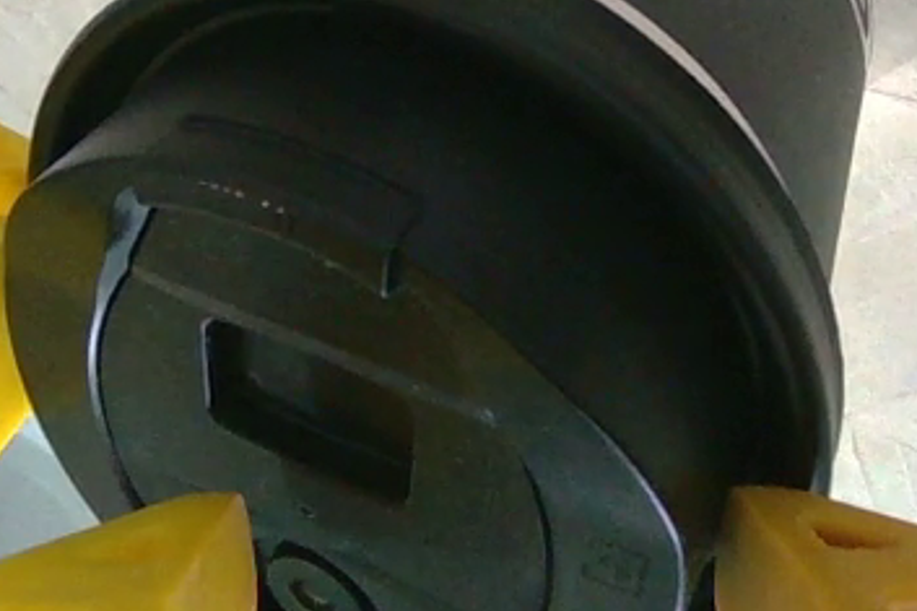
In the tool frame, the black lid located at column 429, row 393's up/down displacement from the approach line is 2.1 centimeters up.
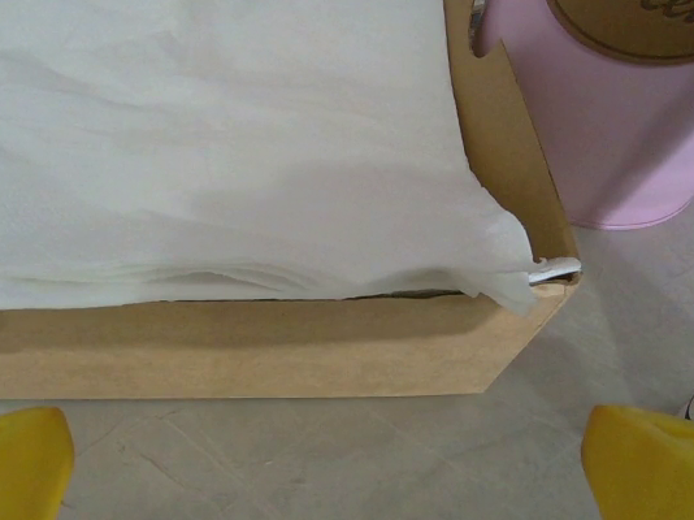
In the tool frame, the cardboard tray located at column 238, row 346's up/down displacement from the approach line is 0.3 centimeters up.
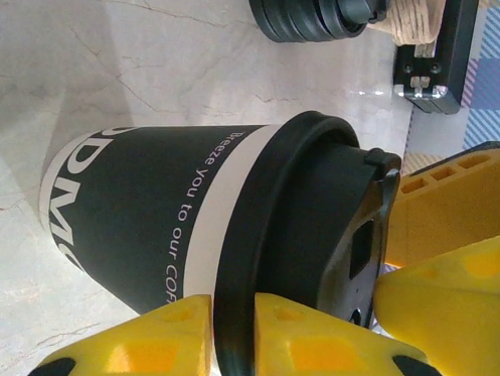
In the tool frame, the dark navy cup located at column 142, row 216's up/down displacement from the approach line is 0.8 centimeters up.
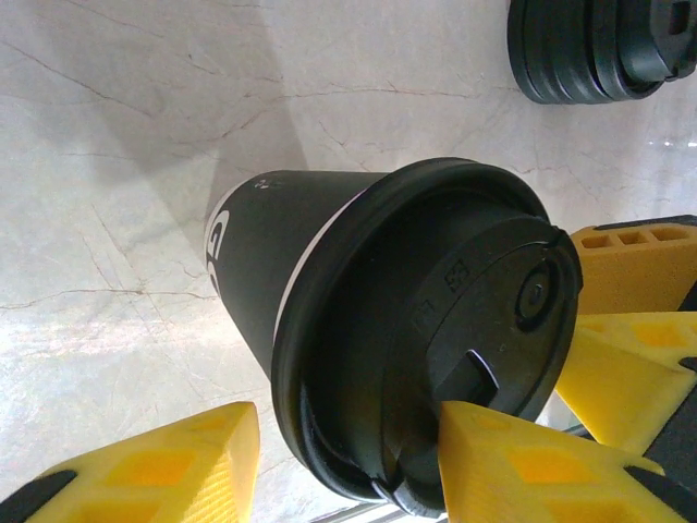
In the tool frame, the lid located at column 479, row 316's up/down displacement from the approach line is 2.4 centimeters up.
